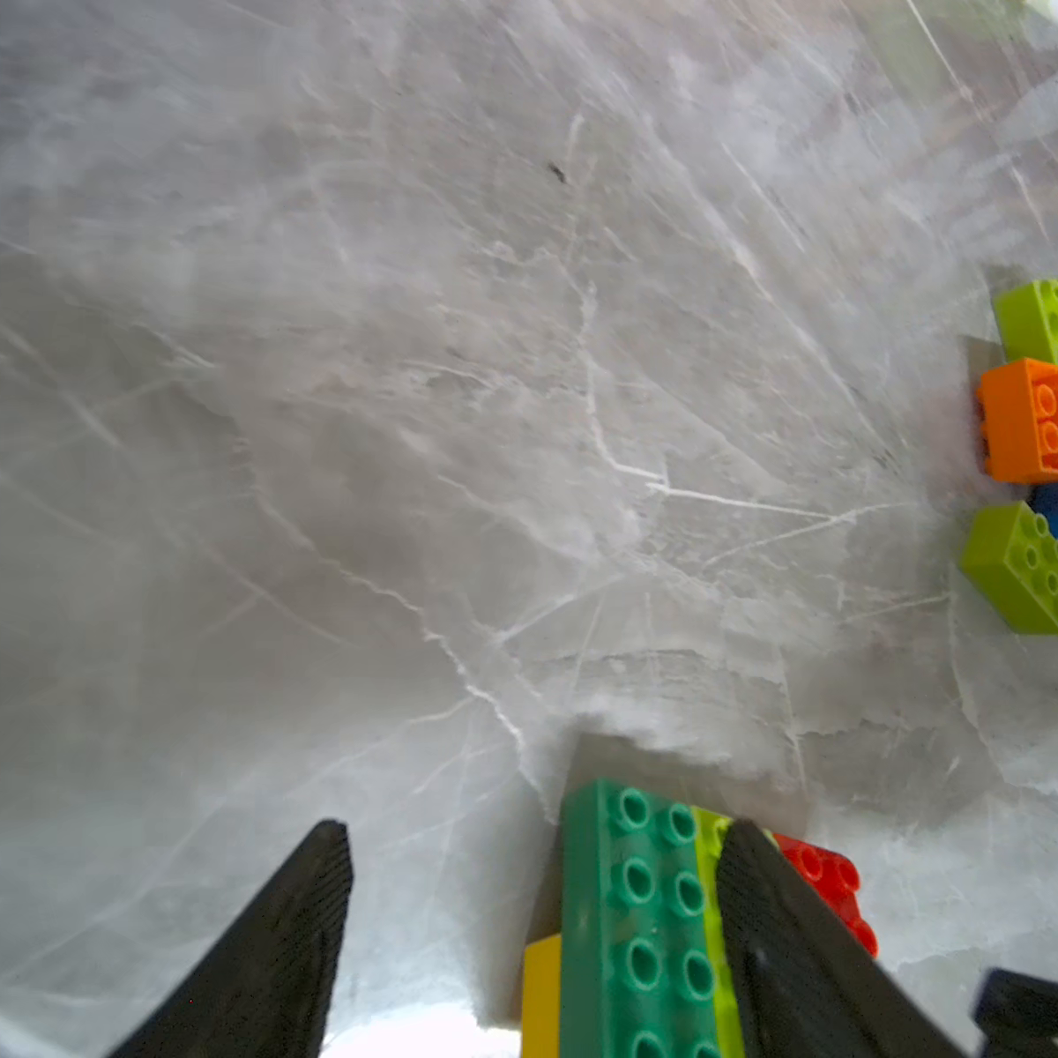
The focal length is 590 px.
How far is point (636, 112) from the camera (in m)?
0.22
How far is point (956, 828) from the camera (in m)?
0.24
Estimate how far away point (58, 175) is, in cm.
14.5
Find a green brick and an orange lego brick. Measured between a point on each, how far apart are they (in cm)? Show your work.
Green brick: at (1022, 567), depth ≈ 24.4 cm
Orange lego brick: at (1022, 391), depth ≈ 26.3 cm
Difference across the image ≈ 7.4 cm
Depth difference = 26.3 - 24.4 = 1.9 cm
Distance = √(difference across the image² + depth difference²) = √(7.4² + 1.9²) = 7.6 cm
